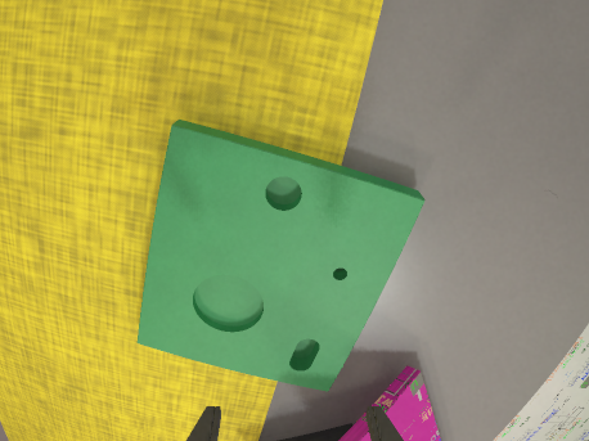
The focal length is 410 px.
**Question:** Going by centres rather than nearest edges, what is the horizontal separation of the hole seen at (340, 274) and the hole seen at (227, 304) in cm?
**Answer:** Around 6.3 cm.

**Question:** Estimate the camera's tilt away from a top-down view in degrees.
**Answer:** Around 25°.

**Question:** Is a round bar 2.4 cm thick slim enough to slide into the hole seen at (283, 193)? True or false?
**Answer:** False.

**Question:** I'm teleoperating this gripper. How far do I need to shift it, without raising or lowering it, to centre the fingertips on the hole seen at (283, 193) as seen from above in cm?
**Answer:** Around 6.1 cm.

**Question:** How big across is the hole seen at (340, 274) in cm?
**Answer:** Around 0.8 cm.

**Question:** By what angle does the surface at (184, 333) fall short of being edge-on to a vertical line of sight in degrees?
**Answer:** Around 90°.

